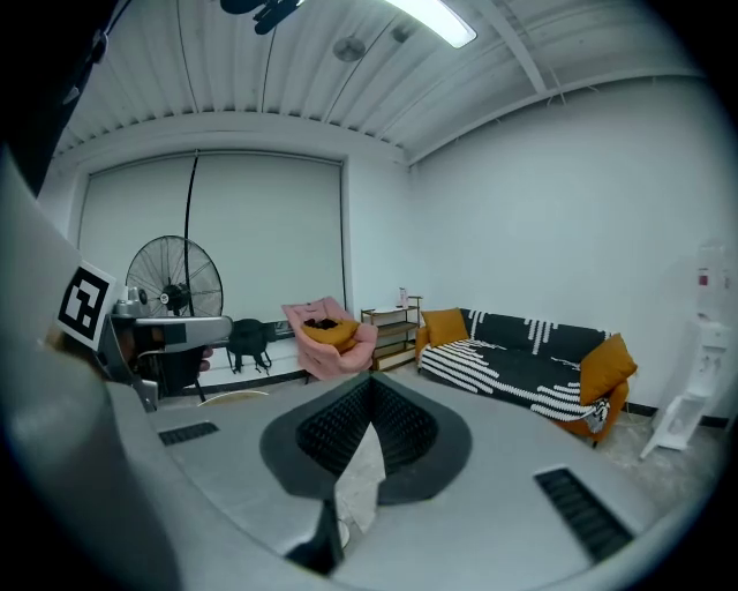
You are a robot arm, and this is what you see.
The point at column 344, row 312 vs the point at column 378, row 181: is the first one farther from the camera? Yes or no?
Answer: No.
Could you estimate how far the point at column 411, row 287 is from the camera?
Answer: ~261 centimeters.
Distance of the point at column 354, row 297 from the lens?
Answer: ~215 centimeters.
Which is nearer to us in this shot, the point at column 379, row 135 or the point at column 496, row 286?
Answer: The point at column 496, row 286.
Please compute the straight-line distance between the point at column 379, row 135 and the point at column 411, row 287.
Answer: ~232 centimeters.
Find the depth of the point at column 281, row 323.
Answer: ~206 centimeters.
